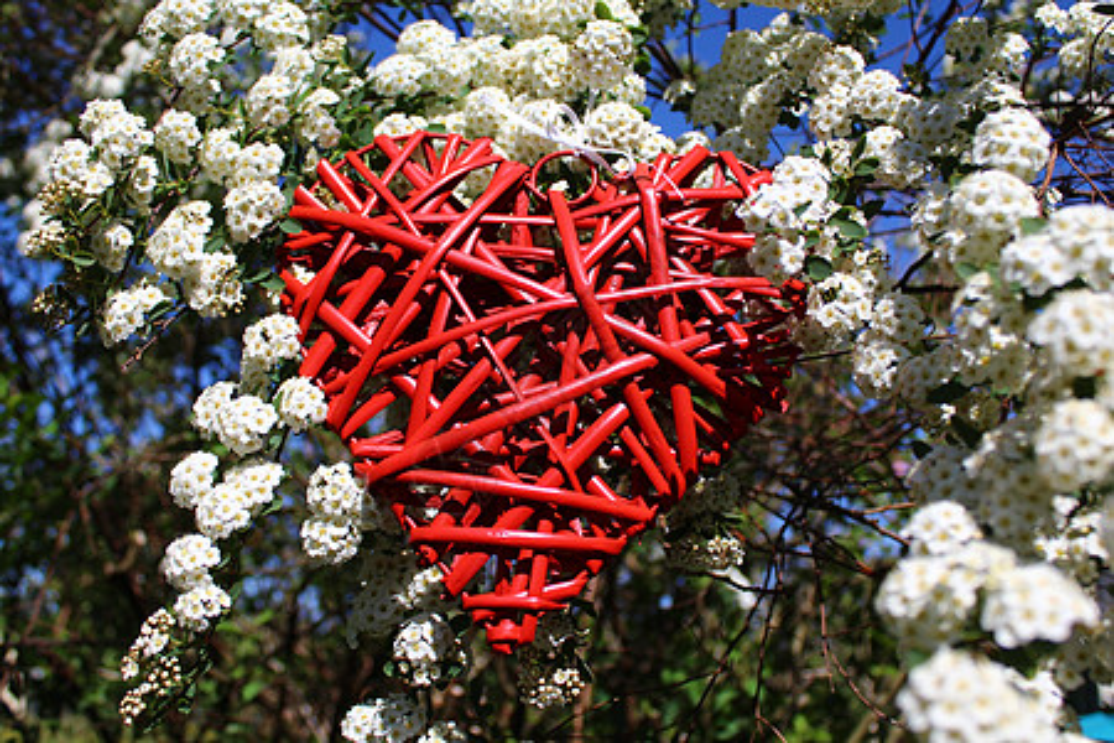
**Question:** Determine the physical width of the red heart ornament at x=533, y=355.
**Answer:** 18.0 cm

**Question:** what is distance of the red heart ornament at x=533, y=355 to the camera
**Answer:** 46.7 cm

